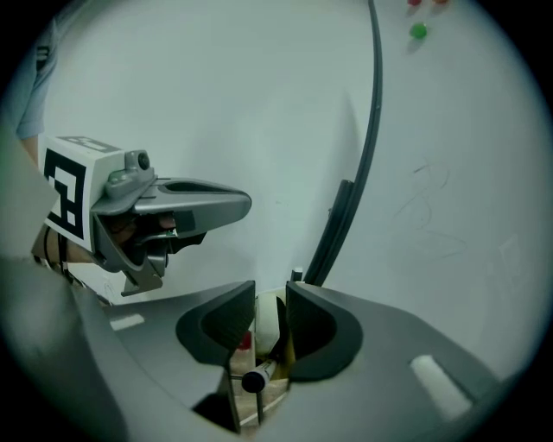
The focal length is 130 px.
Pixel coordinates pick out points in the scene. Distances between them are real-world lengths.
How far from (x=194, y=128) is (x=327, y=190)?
0.466 m

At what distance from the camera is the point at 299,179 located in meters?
0.396

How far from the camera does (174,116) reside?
0.284 m

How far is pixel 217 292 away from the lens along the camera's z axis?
0.075 meters

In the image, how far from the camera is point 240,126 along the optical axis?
32.8 centimetres

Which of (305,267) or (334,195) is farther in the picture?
(305,267)

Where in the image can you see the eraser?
(270, 324)

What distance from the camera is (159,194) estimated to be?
0.086 metres

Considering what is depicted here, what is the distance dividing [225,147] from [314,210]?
34.3 centimetres

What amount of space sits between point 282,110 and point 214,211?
0.398 metres

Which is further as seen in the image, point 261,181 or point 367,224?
point 261,181

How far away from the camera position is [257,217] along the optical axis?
0.417 m

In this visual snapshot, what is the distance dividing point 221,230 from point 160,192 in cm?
34.0

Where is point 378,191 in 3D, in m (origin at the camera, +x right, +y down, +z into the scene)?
(0.114, -0.033, 0.123)

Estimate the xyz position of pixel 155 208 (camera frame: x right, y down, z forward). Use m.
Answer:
(-0.086, -0.009, 0.074)

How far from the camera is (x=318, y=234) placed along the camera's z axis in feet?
1.510

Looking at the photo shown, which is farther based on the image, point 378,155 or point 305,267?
point 305,267

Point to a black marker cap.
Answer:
(252,381)

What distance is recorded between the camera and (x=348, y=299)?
2.65 inches
